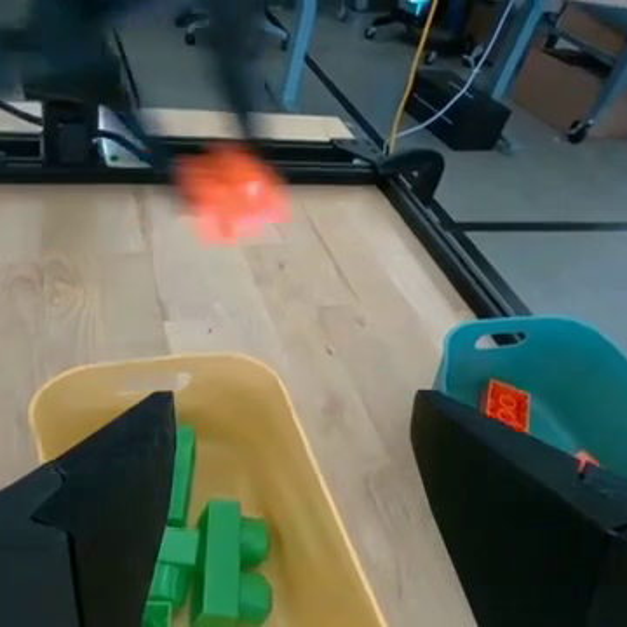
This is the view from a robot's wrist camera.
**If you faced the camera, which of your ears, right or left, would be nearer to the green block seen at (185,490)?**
right

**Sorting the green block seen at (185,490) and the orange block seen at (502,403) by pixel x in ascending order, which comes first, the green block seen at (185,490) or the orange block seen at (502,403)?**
the green block

